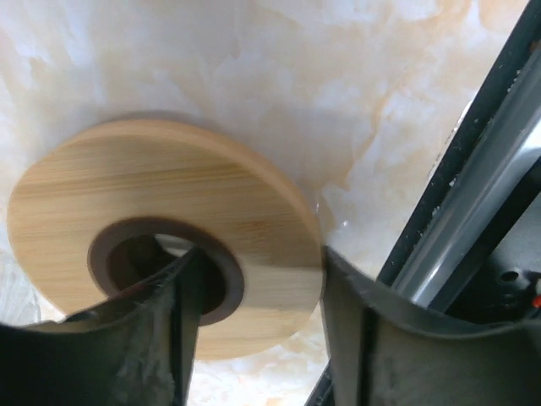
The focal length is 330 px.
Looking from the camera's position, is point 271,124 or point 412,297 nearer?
point 271,124

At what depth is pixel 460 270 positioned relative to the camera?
146mm

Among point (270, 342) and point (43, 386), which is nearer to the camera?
point (43, 386)

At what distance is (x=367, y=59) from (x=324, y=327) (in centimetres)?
13.8

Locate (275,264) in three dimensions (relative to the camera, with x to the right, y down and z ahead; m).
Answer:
(0.002, 0.021, 0.119)

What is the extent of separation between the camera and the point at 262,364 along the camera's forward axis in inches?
8.23

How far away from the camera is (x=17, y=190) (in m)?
0.103

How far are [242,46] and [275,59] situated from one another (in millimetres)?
11

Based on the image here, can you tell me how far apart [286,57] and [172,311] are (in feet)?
0.275

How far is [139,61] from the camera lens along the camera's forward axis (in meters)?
0.107

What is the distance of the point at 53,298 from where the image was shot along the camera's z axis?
134 mm

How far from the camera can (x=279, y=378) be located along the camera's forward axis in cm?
21.8

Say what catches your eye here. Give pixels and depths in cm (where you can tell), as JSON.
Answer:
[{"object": "metal rail", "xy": [473, 212], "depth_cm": 12.8}, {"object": "tan wooden ring", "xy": [161, 229]}]

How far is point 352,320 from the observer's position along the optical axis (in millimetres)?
92

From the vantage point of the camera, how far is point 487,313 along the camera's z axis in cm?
15.0

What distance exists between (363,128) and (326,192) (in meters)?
0.028

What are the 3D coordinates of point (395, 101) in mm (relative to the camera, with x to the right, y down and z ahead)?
(41, -34, 109)

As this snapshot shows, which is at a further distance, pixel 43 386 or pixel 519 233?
pixel 519 233
